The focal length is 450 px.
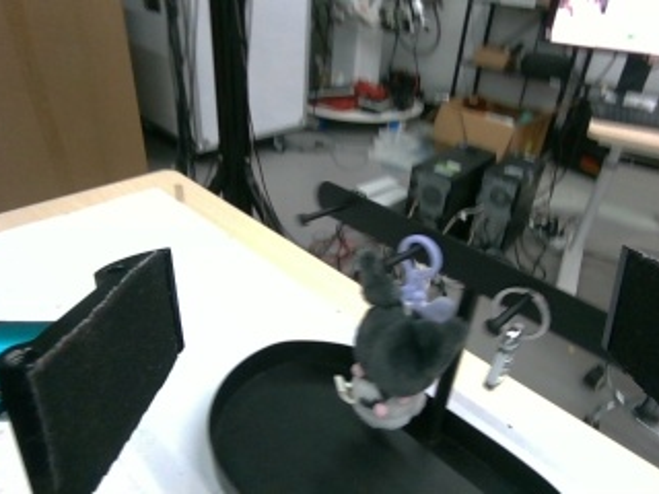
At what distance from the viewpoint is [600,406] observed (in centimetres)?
111.4

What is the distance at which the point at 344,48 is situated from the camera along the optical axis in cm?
296.7

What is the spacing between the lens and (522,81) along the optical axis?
2835mm

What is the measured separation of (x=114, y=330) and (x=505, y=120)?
261.9 cm

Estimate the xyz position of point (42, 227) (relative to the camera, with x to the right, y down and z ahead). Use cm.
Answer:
(-37.4, -2.6, 59.3)

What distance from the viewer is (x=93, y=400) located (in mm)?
64

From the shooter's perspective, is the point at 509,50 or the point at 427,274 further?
the point at 509,50

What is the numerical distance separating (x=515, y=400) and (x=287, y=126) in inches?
94.56

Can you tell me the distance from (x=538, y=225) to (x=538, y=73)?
44.20 inches

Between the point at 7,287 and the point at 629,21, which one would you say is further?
the point at 629,21

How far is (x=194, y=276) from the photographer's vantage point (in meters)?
0.524

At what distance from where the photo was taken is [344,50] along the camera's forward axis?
117.05 inches

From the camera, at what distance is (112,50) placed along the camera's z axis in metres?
1.783

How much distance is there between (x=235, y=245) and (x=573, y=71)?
265.1 centimetres

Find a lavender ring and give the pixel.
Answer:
[414, 274]

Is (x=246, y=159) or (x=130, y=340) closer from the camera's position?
(x=130, y=340)

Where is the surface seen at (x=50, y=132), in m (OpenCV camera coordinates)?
(-1.085, -0.446, 1.767)

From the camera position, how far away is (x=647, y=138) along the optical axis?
1094 mm
